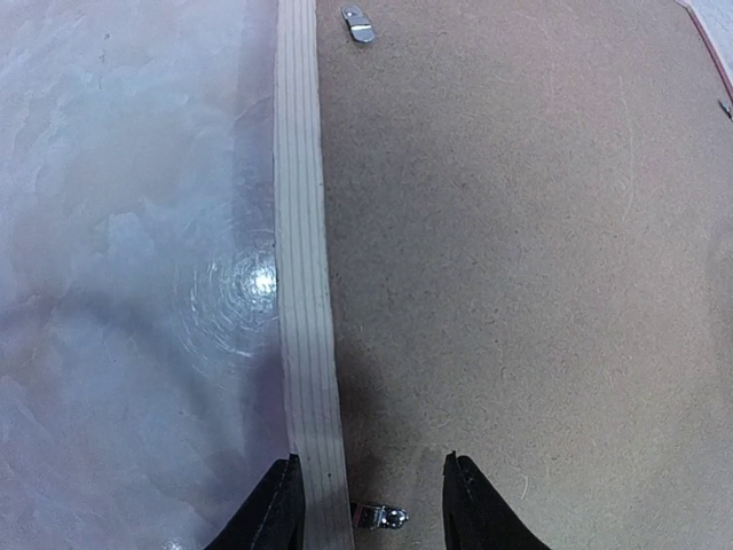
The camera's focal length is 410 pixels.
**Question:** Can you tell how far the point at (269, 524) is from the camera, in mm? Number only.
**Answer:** 65

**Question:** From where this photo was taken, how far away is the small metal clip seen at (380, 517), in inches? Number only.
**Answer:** 4.2

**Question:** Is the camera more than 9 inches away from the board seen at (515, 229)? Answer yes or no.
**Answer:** No

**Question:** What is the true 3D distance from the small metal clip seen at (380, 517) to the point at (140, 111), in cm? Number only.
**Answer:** 15.7

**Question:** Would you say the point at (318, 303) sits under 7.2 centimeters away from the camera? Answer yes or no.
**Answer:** No

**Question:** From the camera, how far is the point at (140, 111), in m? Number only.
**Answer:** 0.121

